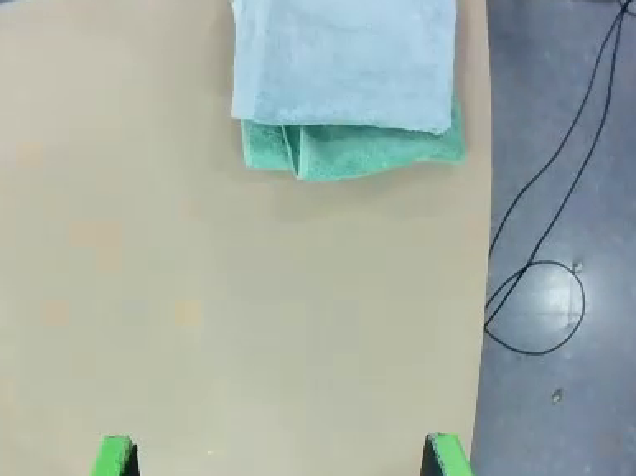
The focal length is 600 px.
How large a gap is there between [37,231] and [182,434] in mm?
268

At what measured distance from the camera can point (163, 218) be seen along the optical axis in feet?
1.863

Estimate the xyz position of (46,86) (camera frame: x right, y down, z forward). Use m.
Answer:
(-0.274, -0.164, 0.562)

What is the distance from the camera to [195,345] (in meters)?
0.583

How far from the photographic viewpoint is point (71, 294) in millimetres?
592

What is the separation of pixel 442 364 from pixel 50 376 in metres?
0.426

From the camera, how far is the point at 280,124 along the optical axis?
1.605ft

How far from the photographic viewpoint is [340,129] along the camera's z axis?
19.58 inches

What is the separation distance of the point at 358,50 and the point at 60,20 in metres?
0.310

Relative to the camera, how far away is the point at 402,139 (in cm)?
49.5

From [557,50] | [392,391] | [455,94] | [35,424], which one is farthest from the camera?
[557,50]

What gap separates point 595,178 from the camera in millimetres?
1366

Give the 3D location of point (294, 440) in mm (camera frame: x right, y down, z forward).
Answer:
(-22, 206, 585)

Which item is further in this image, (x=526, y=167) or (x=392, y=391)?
(x=526, y=167)

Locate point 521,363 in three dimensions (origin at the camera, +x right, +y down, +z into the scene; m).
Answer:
(0.528, 0.308, 1.455)

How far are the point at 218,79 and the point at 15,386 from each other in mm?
419

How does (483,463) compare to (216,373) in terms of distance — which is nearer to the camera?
(216,373)

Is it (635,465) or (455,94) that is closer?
(455,94)

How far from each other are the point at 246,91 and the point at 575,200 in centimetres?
113.2

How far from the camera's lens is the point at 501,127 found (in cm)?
137.7

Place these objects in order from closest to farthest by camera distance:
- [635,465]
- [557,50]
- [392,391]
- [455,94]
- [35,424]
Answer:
[455,94]
[392,391]
[35,424]
[557,50]
[635,465]

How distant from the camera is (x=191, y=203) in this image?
56.2 cm

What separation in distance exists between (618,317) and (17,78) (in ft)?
4.674
